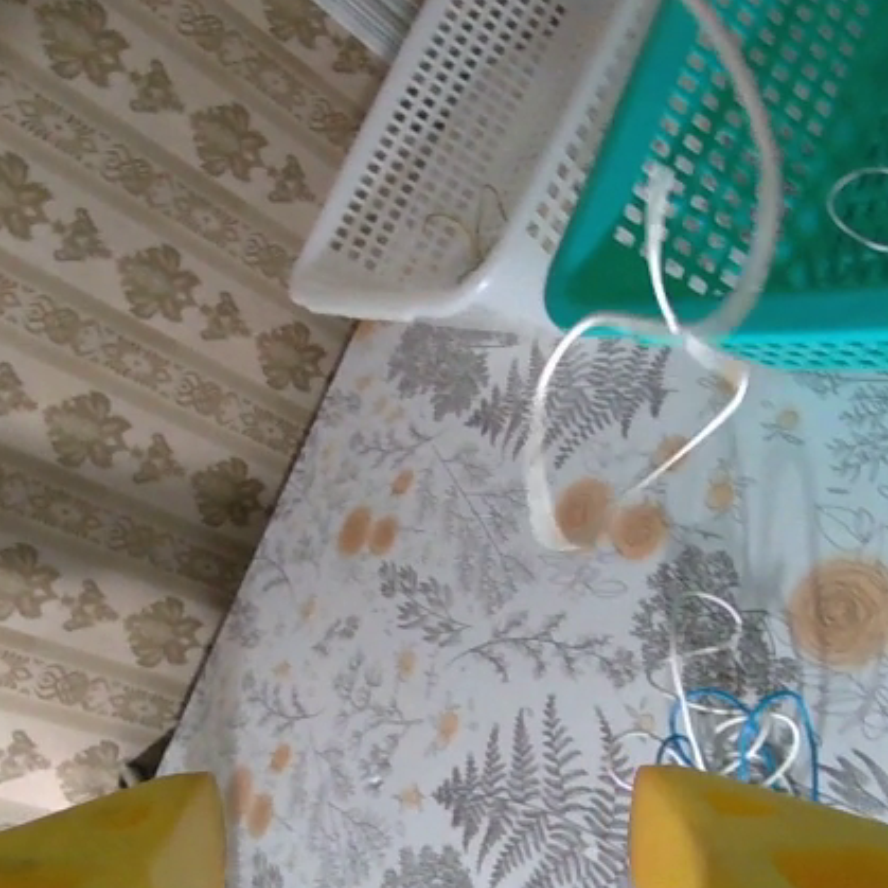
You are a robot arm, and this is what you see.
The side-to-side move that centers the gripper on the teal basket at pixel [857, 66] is 20.4 centimetres right.
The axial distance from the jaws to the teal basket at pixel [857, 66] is 35.3 centimetres.
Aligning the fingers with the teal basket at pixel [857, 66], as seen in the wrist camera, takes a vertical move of 9.1 centimetres up.
